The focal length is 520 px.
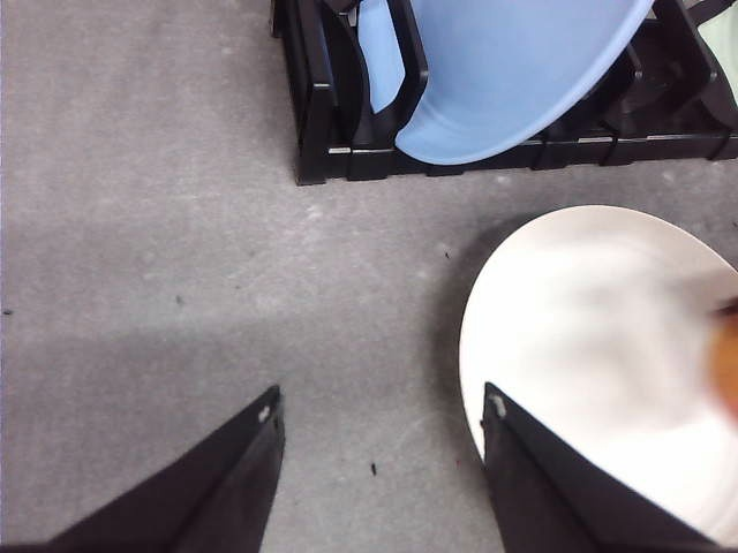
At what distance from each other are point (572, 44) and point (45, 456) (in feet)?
0.92

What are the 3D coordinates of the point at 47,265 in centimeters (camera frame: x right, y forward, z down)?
(-16.1, 25.3, -0.5)

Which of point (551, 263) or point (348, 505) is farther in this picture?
point (551, 263)

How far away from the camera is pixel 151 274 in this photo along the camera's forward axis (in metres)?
0.26

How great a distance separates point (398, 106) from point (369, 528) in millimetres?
210

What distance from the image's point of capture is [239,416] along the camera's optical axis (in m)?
0.11

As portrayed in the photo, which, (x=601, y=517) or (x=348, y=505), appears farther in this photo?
(x=348, y=505)

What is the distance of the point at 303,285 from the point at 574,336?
6.18 inches

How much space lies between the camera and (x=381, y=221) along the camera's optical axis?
0.30 metres

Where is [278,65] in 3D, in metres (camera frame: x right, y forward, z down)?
(-0.066, 0.330, -0.132)

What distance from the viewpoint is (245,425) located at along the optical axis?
0.336 ft

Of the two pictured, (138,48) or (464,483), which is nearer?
(464,483)

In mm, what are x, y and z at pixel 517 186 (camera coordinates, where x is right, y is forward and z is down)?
(86, 339, -58)

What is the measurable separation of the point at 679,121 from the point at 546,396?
0.724 ft

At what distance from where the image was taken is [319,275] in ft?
0.93

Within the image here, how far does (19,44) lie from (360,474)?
0.30 meters

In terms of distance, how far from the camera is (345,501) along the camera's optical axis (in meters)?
0.24

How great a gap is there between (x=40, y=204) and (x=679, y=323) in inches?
14.28

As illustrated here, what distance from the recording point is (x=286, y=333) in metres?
0.27

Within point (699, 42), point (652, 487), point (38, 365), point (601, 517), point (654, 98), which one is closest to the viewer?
point (601, 517)

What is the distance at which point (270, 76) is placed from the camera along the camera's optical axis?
1.067 ft

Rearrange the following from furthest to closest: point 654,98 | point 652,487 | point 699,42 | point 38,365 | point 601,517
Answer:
point 654,98
point 699,42
point 652,487
point 38,365
point 601,517

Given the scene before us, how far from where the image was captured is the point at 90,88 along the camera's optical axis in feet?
0.96
